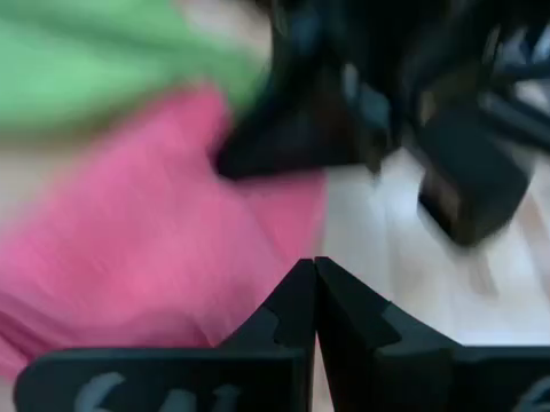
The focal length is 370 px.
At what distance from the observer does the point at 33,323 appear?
4.61 inches

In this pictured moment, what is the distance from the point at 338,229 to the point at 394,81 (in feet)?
0.294

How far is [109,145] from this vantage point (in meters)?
0.173

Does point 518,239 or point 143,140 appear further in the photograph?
point 518,239

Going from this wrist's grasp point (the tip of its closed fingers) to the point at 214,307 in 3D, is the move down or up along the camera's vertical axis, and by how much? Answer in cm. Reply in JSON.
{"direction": "down", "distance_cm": 2.0}

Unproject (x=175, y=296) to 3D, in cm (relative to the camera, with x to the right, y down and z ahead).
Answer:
(-3.8, 3.5, 14.3)

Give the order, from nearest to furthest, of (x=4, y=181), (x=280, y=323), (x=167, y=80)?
(x=280, y=323)
(x=4, y=181)
(x=167, y=80)

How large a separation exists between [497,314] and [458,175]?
16.2 centimetres

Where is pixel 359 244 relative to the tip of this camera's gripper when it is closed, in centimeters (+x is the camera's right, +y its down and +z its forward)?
(3.8, 0.2, 10.7)

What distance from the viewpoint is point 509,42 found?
0.535 ft

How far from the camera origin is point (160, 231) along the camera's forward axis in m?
0.158

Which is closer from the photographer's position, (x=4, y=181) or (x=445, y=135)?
(x=445, y=135)

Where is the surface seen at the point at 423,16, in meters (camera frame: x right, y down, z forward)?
(0.057, -0.073, 0.143)

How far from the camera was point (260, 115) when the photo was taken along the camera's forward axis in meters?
0.185

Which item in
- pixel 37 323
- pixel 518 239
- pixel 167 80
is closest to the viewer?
pixel 37 323

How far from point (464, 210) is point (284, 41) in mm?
116

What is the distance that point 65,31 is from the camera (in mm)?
195

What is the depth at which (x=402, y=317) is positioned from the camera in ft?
0.220

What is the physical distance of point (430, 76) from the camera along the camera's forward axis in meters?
0.159

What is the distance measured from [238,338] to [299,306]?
1.6 centimetres

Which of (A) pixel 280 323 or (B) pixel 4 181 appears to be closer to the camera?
(A) pixel 280 323

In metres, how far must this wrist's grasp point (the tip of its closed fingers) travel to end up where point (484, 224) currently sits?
0.069

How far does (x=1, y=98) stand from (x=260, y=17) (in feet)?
0.719

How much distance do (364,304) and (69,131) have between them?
6.19 inches

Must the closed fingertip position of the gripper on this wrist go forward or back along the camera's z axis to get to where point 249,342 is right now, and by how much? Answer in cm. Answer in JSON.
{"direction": "back", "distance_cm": 5.0}

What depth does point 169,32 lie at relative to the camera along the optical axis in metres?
0.224

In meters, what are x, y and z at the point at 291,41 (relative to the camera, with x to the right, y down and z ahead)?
(0.008, -0.078, 0.177)
